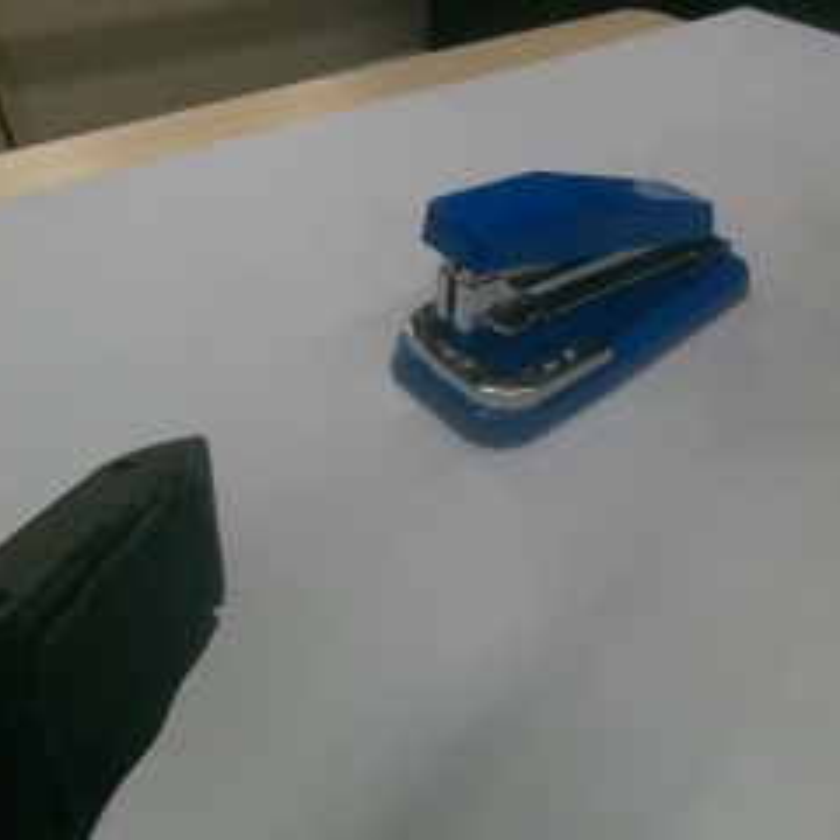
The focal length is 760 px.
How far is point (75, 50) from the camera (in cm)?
125.3
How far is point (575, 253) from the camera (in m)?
0.217
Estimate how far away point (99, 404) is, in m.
0.224
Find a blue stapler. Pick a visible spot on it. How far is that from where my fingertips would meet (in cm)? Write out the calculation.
Where the fingertips would meet: at (549, 463), depth ~ 11.2 cm
Blue stapler: at (589, 271), depth ~ 23.5 cm
Ahead = object depth - fingertip depth = 23.5 - 11.2 = 12.3 cm
Right of the fingertips ~ 2.4 cm
Down from the fingertips ~ -5.2 cm
Straight-line distance = sqrt(ahead**2 + right**2 + down**2) = sqrt(12.3**2 + 2.4**2 + (-5.2)**2) = 13.6 cm
